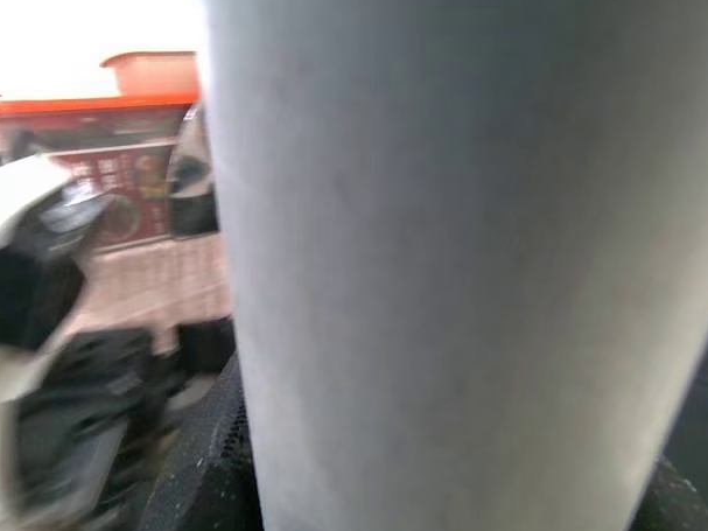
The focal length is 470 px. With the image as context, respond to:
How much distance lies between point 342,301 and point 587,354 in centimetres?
2.8

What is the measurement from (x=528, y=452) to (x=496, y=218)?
29 mm

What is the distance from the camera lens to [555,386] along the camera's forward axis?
0.175 ft

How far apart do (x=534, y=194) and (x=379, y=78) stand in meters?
0.019

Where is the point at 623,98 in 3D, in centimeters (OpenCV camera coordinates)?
(2.5, -1.5, 4.4)

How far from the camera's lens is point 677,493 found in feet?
0.219

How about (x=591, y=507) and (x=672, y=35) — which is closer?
(x=672, y=35)

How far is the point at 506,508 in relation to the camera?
61 millimetres

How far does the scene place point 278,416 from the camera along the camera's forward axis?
0.066 m

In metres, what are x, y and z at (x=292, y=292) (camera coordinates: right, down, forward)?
(-0.008, 0.003, 0.058)

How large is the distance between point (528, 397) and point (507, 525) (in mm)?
21

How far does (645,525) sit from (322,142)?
2.67 inches

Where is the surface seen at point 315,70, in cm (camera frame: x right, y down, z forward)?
(-0.4, -1.9, 4.7)

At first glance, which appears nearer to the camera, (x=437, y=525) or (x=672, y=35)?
(x=672, y=35)

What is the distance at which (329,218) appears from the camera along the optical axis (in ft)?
0.171

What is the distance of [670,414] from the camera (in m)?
0.063

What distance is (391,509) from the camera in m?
0.063

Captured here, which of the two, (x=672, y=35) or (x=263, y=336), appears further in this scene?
(x=263, y=336)

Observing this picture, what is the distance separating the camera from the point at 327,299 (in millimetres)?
55

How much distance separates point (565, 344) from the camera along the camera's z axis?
5.2 cm
